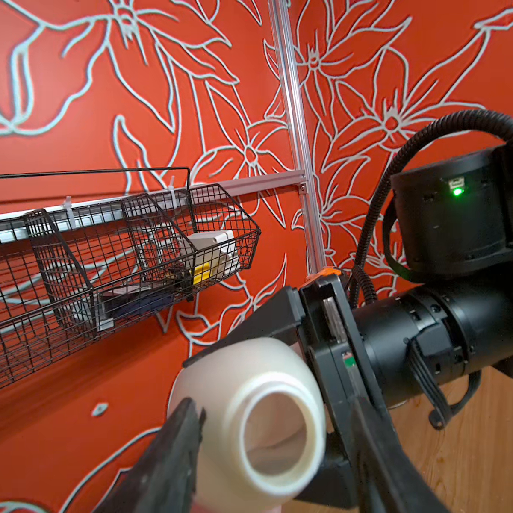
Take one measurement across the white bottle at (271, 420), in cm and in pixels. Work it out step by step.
True size ≈ 3.8 cm
Endpoints: (202, 441), (322, 406)
Size in pixels = √((322 − 202)² + (441 − 406)²) = 125 px
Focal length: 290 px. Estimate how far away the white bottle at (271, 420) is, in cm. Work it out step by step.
Depth = focal length × true size ÷ size in pixels = 290 × 3.8 ÷ 125 = 8.8 cm
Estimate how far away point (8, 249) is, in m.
0.331
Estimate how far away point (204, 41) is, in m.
0.555
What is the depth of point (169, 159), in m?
0.498
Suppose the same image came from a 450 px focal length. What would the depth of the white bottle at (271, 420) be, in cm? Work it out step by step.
Depth = focal length × true size ÷ size in pixels = 450 × 3.8 ÷ 125 = 13.7 cm
